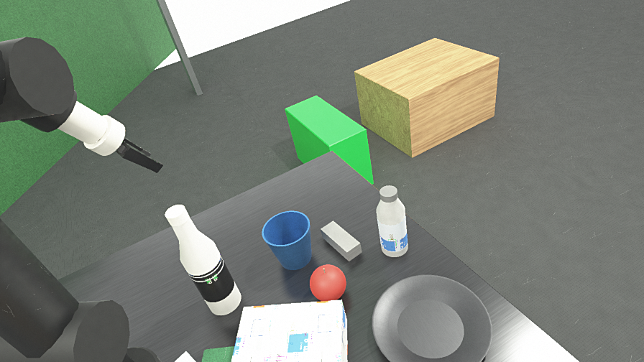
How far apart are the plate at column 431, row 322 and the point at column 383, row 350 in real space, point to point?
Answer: Around 9.5cm.
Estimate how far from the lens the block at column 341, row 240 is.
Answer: Roughly 77.4cm.
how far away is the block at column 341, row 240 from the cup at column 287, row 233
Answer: 11.1cm
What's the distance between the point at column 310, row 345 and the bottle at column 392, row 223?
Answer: Straight line: 24.6cm.
